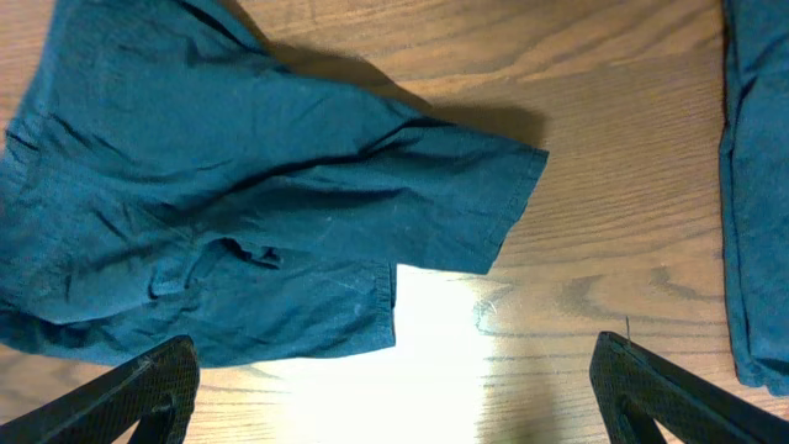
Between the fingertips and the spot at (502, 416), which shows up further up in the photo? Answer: The fingertips are further up in the photo.
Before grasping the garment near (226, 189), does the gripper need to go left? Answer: Yes.
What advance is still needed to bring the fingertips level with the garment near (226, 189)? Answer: 27.5 centimetres or so.
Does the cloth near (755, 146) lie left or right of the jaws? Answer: That's right.
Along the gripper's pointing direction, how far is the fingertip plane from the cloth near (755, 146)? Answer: Roughly 24.4 centimetres.
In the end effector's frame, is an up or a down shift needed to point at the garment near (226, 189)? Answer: It's down.
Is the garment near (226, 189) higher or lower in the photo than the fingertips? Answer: The garment near (226, 189) is higher in the photo.
